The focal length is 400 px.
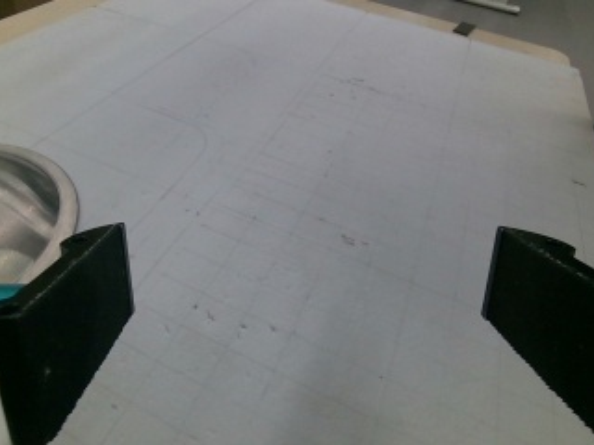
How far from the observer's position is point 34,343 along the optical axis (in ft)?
0.194

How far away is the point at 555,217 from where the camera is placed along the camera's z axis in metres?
0.285

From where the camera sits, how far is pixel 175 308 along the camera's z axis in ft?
0.627

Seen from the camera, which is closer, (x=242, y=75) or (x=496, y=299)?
(x=496, y=299)

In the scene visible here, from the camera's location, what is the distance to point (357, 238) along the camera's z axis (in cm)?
24.2

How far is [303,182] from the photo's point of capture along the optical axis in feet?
0.884

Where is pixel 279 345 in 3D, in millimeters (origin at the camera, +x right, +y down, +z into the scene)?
(-9, 57, 187)

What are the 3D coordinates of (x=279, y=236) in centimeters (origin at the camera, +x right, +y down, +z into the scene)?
(-1.1, 0.8, 23.4)

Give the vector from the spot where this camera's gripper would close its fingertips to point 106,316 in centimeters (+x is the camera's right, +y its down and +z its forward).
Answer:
(-4.2, 1.3, -3.0)

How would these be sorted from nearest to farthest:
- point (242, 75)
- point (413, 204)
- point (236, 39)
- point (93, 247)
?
point (93, 247) → point (413, 204) → point (242, 75) → point (236, 39)

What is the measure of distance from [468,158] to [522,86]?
0.170m

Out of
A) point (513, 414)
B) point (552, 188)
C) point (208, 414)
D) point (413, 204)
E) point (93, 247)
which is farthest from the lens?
point (552, 188)

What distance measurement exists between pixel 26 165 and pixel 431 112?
12.42 inches

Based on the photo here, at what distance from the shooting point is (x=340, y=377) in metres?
0.182

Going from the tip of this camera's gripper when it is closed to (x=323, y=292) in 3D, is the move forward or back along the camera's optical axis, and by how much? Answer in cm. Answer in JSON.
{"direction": "forward", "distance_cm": 9.8}

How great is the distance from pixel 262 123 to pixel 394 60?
194 millimetres

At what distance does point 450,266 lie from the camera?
23.9 centimetres

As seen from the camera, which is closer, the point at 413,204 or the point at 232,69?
the point at 413,204

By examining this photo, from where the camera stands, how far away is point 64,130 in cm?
26.8

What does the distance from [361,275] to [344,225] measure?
0.123 ft

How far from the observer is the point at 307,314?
201 mm

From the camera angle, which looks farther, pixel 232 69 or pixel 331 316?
pixel 232 69

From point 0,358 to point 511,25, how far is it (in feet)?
9.197

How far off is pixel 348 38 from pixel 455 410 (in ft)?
1.286

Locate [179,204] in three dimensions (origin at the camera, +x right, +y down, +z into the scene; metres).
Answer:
(-0.071, -0.011, 0.238)

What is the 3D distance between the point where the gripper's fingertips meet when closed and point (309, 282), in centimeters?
10.4

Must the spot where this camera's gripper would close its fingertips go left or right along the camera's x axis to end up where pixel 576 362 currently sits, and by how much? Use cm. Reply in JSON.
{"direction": "right", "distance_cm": 4.8}
